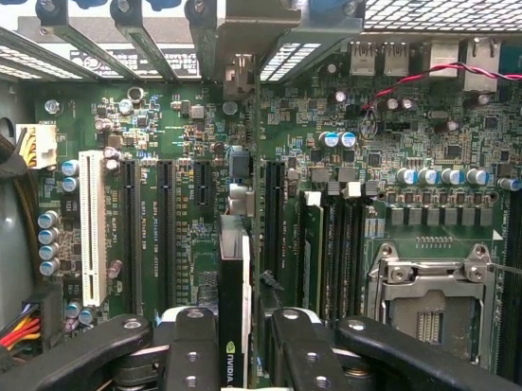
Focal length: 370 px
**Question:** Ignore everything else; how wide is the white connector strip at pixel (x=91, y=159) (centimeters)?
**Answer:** 1.3 centimeters.

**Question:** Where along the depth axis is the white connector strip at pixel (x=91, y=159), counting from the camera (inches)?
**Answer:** 7.9 inches.

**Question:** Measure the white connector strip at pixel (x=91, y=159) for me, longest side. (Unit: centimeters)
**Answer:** 8.6 centimeters.

